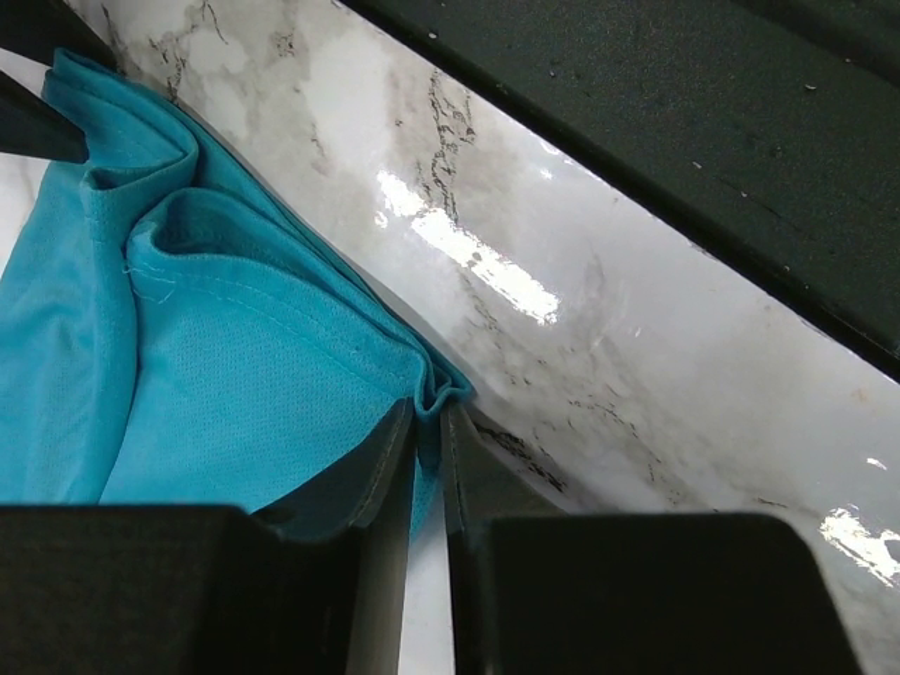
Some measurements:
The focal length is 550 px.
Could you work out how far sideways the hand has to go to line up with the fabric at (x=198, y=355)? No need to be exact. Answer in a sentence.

It comes to 79 mm to the left.

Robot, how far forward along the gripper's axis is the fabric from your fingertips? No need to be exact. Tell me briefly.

Around 34 mm forward.

